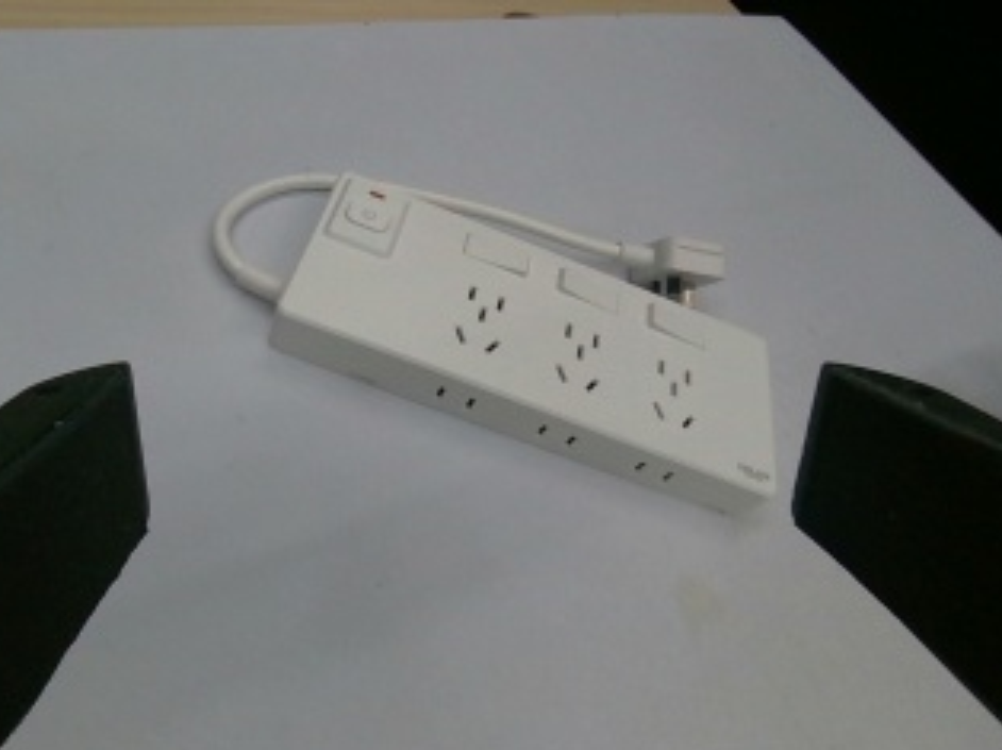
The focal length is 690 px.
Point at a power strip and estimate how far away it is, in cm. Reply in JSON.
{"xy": [432, 304], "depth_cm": 27.9}
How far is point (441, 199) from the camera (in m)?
0.33
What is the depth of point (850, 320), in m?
0.39
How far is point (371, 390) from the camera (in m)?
0.28
